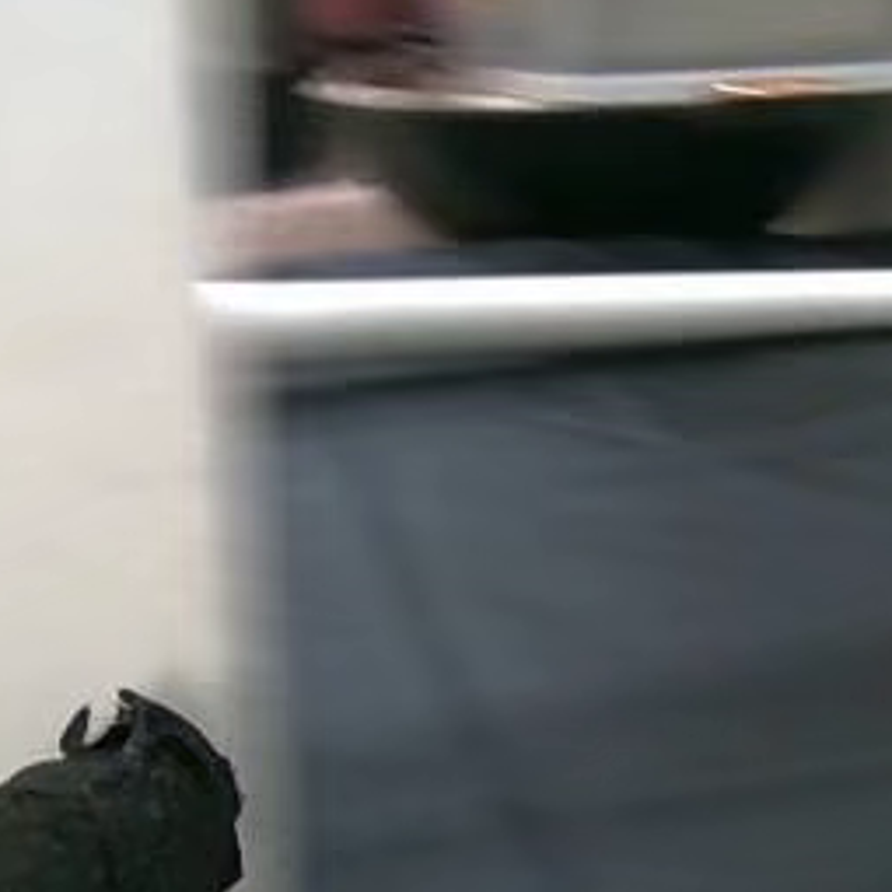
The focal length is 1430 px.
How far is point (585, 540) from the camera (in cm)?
43.9
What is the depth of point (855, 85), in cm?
81.1
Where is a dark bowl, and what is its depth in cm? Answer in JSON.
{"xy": [487, 169], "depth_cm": 84.1}
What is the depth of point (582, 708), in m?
0.337
